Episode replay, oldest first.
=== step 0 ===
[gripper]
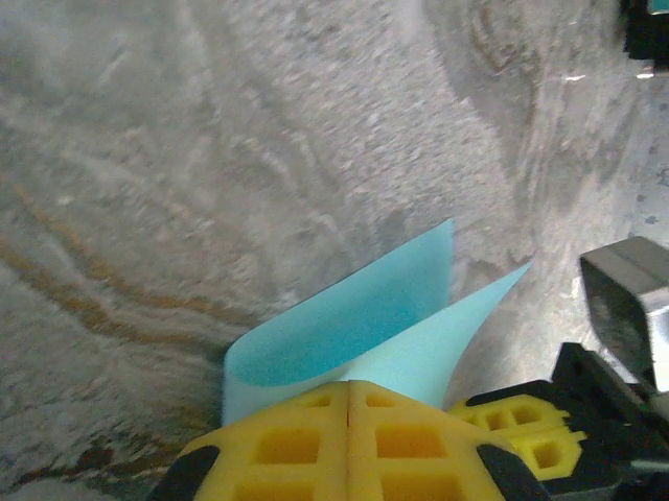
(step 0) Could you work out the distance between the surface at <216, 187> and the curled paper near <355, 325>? 2.3 inches
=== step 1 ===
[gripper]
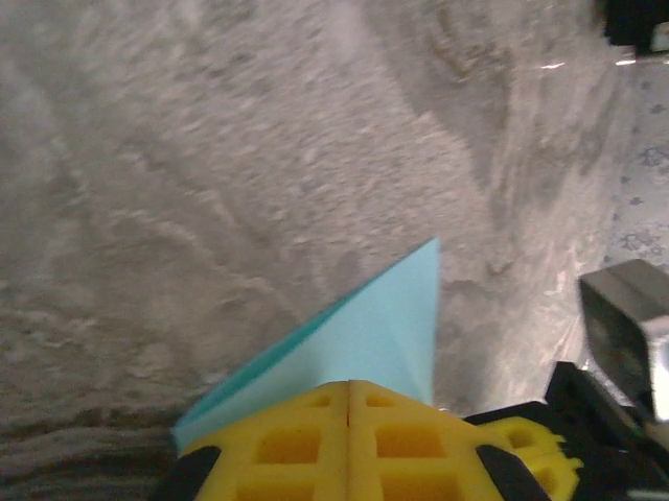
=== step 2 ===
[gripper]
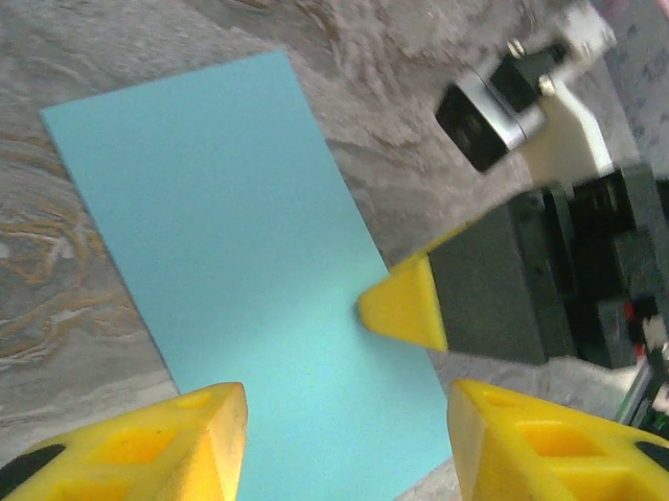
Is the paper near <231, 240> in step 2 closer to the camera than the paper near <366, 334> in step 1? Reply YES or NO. NO
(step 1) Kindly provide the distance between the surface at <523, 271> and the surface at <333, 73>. 7.4 inches
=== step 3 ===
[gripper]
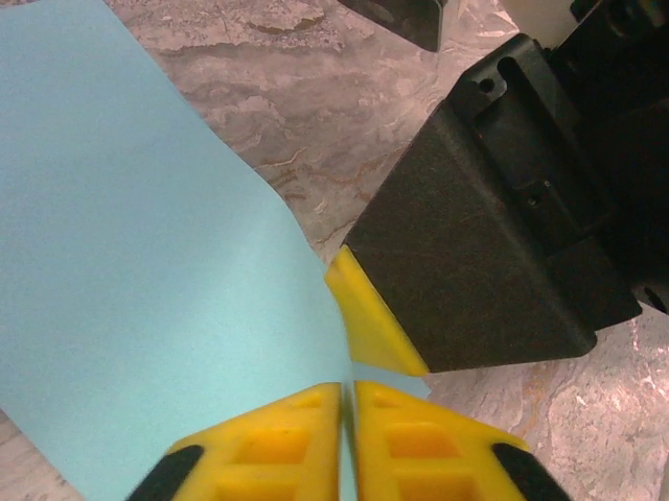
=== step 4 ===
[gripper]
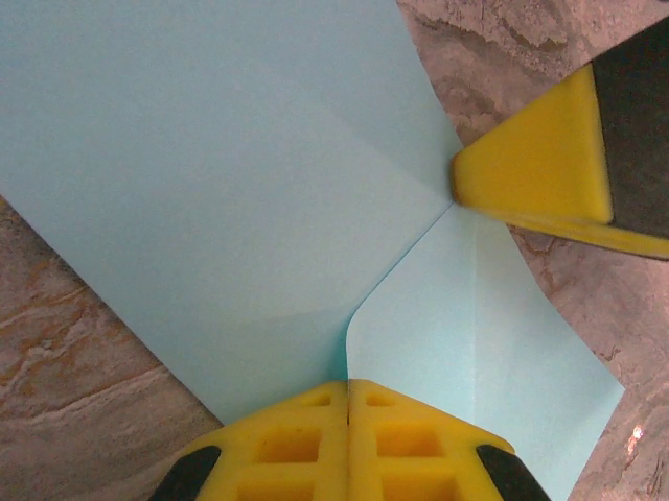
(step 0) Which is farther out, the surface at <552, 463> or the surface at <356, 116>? the surface at <552, 463>
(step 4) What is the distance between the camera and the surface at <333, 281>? 3.8 inches
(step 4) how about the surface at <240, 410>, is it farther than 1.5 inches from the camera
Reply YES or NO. YES
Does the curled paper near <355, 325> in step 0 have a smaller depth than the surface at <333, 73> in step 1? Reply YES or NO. NO
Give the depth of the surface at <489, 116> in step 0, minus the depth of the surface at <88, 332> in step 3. 1.1 inches
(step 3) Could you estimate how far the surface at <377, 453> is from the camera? 2.4 inches
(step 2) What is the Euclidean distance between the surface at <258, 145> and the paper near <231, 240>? 1.9 inches
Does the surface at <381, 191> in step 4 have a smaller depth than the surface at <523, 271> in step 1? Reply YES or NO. YES
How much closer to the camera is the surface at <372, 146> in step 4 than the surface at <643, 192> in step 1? 16.5 inches
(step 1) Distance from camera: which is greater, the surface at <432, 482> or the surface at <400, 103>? the surface at <400, 103>
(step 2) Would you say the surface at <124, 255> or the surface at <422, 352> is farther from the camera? the surface at <422, 352>
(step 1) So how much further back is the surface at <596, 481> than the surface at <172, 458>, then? 2.4 inches
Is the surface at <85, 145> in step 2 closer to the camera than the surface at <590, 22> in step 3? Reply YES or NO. NO
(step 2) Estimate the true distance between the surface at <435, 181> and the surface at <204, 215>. 5.9 inches
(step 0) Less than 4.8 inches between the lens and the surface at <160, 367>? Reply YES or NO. YES
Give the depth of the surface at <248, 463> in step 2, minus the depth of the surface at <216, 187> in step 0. 3.6 inches
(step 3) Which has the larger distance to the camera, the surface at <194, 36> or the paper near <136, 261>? the surface at <194, 36>
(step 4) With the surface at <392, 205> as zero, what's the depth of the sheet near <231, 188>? -0.9 inches
